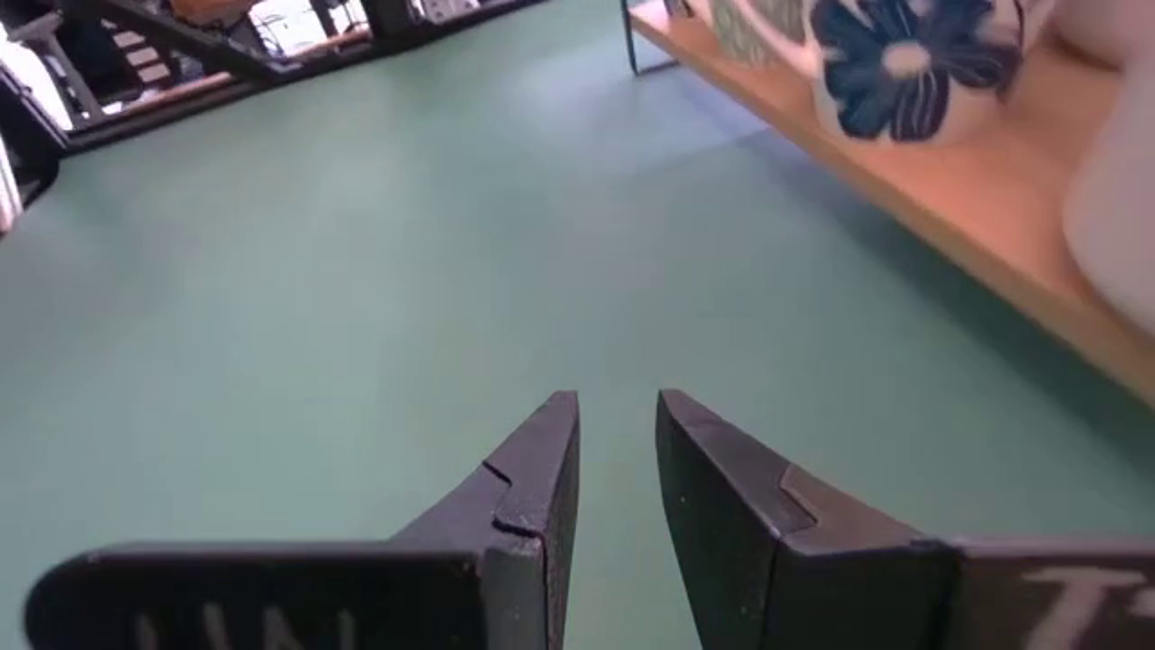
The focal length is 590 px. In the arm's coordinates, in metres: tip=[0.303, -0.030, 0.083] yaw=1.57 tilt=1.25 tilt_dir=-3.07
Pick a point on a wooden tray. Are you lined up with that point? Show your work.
Wooden tray: at (971, 192)
Going straight down, the gripper lands at: (686, 632)
Error right in the picture ≈ 0.117 m
Error up in the picture ≈ 0.105 m
Picture right, in the arm's axes = (cos(yaw), sin(yaw)) = (cos(1.57), sin(1.57)) = (0.001, 1.000)
Picture up, in the arm's axes = (-sin(yaw), cos(yaw)) = (-1.000, 0.001)
Move = error right × picture right + error up × picture up = 0.117 × (0.001, 1.000) + 0.105 × (-1.000, 0.001) = (-0.105, 0.117) m
Goal = tip + move = (0.303, -0.030) + (-0.105, 0.117) = (0.198, 0.087) m
Distance to move = √((-0.105)² + 0.117²) = 0.157 m
Lined up (within 0.02 m)? 0.157 ≥ 0.02, so no
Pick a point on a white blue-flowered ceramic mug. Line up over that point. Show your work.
White blue-flowered ceramic mug: at (912, 62)
Going straight down, the gripper lands at: (686, 632)
Error right in the picture ≈ 0.104 m
Error up in the picture ≈ 0.128 m
Picture right, in the arm's axes = (cos(yaw), sin(yaw)) = (cos(1.57), sin(1.57)) = (0.001, 1.000)
Picture up, in the arm's axes = (-sin(yaw), cos(yaw)) = (-1.000, 0.001)
Move = error right × picture right + error up × picture up = 0.104 × (0.001, 1.000) + 0.128 × (-1.000, 0.001) = (-0.128, 0.104) m
Goal = tip + move = (0.303, -0.030) + (-0.128, 0.104) = (0.175, 0.074) m
Distance to move = √((-0.128)² + 0.104²) = 0.165 m
Lined up before moving (within 0.02 m)? 0.165 ≥ 0.02, so no
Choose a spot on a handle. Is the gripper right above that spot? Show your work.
Handle: at (800, 55)
Going straight down, the gripper lands at: (686, 632)
Error right in the picture ≈ 0.077 m
Error up in the picture ≈ 0.159 m
Picture right, in the arm's axes = (cos(yaw), sin(yaw)) = (cos(1.57), sin(1.57)) = (0.001, 1.000)
Picture up, in the arm's axes = (-sin(yaw), cos(yaw)) = (-1.000, 0.001)
Move = error right × picture right + error up × picture up = 0.077 × (0.001, 1.000) + 0.159 × (-1.000, 0.001) = (-0.159, 0.077) m
Goal = tip + move = (0.303, -0.030) + (-0.159, 0.077) = (0.144, 0.047) m
Distance to move = √((-0.159)² + 0.077²) = 0.177 m
Lined up (within 0.02 m)? 0.177 ≥ 0.02, so no
